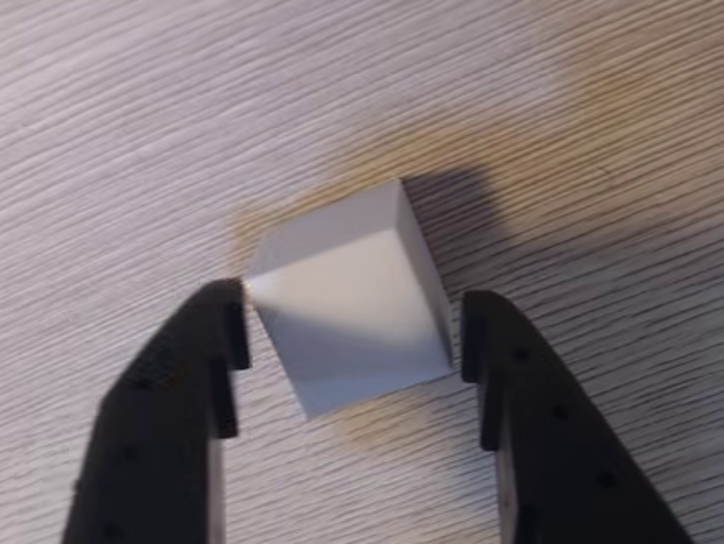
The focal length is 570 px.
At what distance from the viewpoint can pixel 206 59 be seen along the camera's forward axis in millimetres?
146

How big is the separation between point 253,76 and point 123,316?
0.231 feet

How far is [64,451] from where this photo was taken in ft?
0.515

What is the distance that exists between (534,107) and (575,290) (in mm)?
47

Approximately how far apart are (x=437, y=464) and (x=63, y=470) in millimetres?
100

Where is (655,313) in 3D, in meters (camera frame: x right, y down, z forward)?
(0.074, 0.010, 0.142)

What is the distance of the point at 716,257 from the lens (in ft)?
0.459

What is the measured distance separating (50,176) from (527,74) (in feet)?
0.407

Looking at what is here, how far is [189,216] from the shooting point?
0.489ft

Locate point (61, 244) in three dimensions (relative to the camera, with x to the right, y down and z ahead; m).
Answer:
(-0.077, -0.007, 0.150)

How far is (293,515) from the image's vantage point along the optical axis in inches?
6.17

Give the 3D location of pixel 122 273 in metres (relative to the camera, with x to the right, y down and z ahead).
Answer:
(-0.062, 0.000, 0.151)

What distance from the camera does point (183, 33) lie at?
0.478 feet

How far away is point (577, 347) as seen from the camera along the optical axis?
144 millimetres

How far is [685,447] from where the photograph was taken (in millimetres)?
143

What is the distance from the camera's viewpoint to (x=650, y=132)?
139mm

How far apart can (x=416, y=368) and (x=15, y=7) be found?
5.37 inches

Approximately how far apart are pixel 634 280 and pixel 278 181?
9.4 cm
